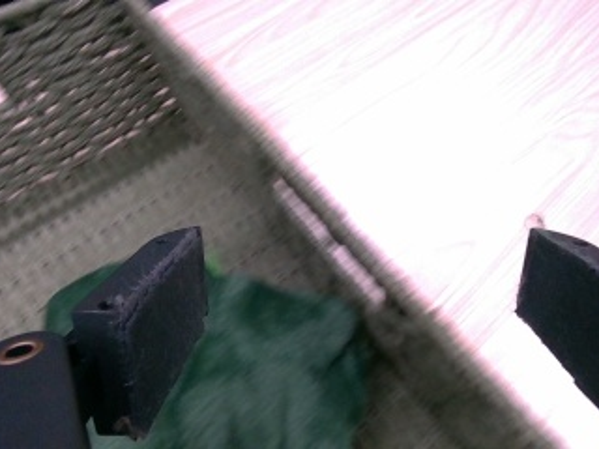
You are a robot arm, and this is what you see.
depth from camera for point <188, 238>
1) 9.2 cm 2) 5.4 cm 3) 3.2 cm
1) 9.2 cm
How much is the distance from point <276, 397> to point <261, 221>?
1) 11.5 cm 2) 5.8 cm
1) 11.5 cm
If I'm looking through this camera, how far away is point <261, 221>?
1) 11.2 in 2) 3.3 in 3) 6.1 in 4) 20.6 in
1) 11.2 in
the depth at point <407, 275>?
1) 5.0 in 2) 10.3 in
2) 10.3 in
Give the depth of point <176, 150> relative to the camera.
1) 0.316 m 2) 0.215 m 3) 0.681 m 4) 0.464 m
1) 0.316 m
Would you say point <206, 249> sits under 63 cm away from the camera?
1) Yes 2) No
1) Yes
